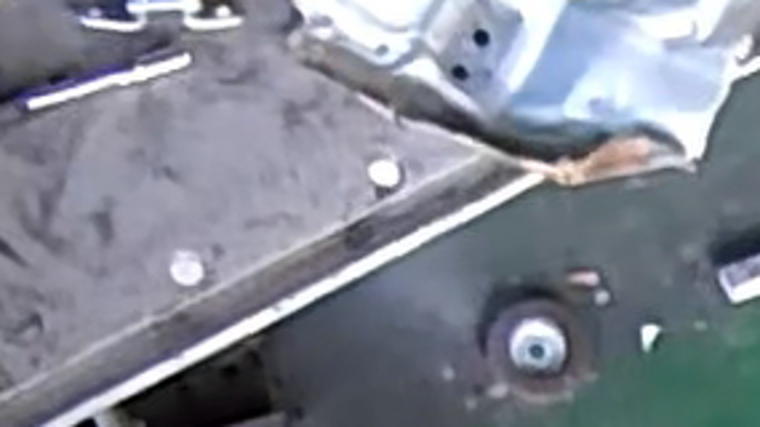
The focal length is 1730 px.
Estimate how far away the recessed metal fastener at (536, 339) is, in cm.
165.2
